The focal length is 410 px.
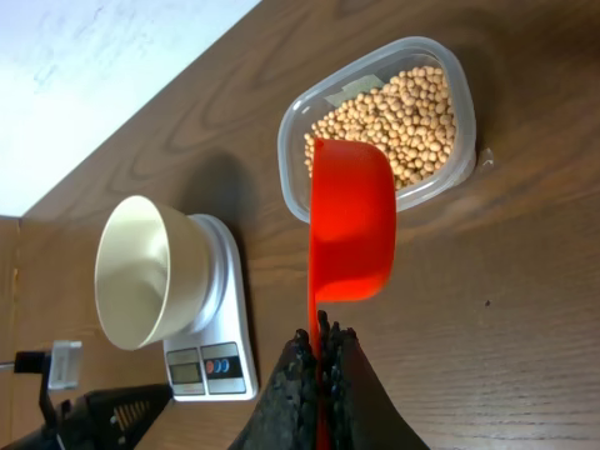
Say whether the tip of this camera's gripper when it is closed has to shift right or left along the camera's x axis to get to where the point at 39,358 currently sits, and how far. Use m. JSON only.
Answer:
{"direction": "left", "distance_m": 0.245}

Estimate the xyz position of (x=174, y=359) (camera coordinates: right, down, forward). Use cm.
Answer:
(-15.7, 16.9, 51.3)

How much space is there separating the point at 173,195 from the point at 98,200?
256mm

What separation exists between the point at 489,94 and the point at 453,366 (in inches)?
8.37

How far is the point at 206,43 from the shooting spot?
1.859 ft

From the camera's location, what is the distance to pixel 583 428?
0.25m

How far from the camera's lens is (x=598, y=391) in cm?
24.7

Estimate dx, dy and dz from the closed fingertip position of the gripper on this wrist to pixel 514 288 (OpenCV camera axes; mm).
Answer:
(151, 11, 190)

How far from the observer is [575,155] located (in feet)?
0.88

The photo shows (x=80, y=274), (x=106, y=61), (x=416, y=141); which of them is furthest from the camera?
(x=80, y=274)

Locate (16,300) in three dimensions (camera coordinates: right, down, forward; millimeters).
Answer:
(-703, 188, 1018)

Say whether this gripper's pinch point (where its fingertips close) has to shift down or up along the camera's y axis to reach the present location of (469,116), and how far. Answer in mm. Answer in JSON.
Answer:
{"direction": "up", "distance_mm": 103}

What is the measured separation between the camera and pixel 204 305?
1.475ft

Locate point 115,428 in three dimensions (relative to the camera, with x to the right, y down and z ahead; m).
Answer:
(-0.174, 0.192, 0.385)

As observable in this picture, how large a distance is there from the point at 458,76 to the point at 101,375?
698 millimetres

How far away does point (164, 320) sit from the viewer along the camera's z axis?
0.40 metres

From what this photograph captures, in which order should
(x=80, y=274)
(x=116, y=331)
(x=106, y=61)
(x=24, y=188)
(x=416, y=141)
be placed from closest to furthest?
(x=416, y=141)
(x=116, y=331)
(x=106, y=61)
(x=80, y=274)
(x=24, y=188)

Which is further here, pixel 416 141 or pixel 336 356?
pixel 416 141

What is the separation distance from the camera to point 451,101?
260 millimetres

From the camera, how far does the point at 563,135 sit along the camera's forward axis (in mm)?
274

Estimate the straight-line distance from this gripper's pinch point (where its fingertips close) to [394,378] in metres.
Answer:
0.27

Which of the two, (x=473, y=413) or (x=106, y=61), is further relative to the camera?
(x=106, y=61)

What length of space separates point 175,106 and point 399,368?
0.49m

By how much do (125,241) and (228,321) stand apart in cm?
16.7

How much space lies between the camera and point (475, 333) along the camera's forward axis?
299mm

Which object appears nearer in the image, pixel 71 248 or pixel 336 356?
pixel 336 356

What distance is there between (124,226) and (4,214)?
0.78m
